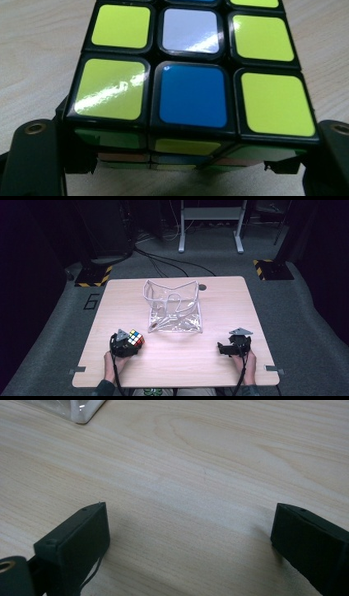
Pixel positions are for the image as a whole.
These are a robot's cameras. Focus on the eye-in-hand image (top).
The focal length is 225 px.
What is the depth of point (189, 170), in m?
0.096
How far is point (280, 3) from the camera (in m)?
0.060
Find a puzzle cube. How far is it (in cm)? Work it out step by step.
Location: (191, 47)
Edges: (78, 64), (301, 74)
Apparent size = √((301 - 78)² + (74 - 64)²) = 223 px
Physical size ≈ 5.0 cm
Depth = focal length × physical size / apparent size = 225 × 5.0 / 223 = 5.0 cm
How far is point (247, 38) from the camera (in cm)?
5.4
